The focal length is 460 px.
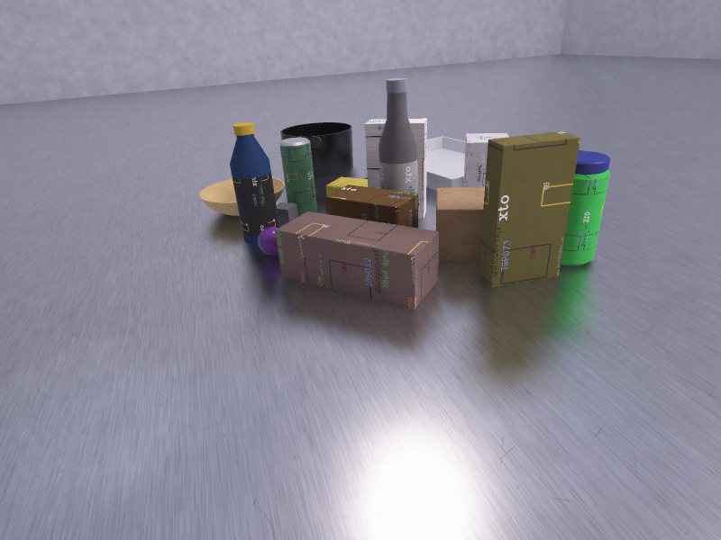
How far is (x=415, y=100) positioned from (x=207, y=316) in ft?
5.88

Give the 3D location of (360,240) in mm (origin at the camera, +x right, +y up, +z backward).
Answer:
(-1, 35, -559)

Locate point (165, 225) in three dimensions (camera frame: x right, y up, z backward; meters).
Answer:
(-0.358, 0.082, -0.847)

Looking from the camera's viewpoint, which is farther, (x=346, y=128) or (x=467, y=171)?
(x=346, y=128)

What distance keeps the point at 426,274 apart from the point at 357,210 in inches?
6.63

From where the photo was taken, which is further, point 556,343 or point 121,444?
point 556,343

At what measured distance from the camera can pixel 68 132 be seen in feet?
6.05

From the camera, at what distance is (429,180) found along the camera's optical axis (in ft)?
3.10

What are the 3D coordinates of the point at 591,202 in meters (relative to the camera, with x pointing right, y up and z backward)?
(0.287, 0.083, -0.573)

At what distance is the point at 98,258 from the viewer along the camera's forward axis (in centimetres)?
73.1

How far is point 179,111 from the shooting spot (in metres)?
2.23

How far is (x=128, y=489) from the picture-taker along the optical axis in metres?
0.35

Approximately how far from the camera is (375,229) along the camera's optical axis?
1.931 ft

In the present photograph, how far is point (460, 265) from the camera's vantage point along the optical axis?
2.095ft

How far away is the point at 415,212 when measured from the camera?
69.0 centimetres

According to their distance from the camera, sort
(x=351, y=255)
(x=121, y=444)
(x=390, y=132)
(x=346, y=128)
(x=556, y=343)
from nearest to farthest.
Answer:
(x=121, y=444), (x=556, y=343), (x=351, y=255), (x=390, y=132), (x=346, y=128)

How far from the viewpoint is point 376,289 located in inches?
22.17

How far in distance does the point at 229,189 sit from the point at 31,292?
40.2cm

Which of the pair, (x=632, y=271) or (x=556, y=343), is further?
(x=632, y=271)

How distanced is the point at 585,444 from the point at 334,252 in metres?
0.34

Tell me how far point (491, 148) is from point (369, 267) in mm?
197

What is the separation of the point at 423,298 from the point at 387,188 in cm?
22.6

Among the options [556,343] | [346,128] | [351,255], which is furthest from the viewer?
[346,128]
